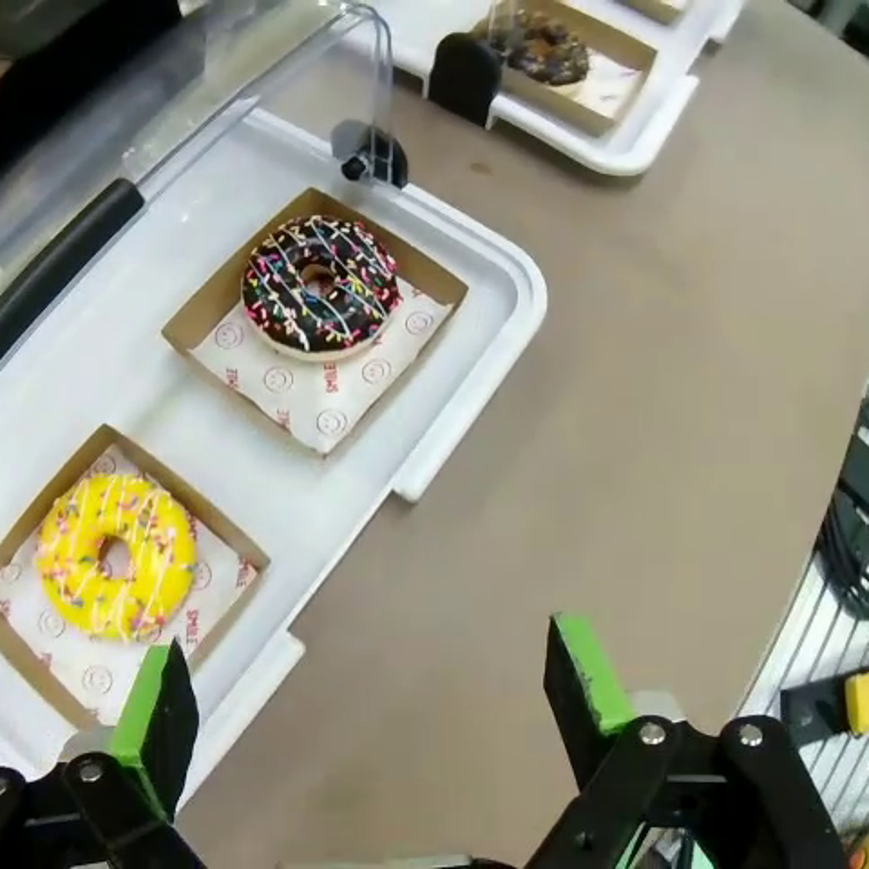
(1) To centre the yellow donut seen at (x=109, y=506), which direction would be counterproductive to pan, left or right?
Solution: Right
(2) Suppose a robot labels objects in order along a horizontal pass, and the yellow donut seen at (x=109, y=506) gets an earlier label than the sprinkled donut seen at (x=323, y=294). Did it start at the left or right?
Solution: Left
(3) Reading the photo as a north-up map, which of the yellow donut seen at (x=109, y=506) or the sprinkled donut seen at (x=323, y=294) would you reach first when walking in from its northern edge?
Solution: The sprinkled donut
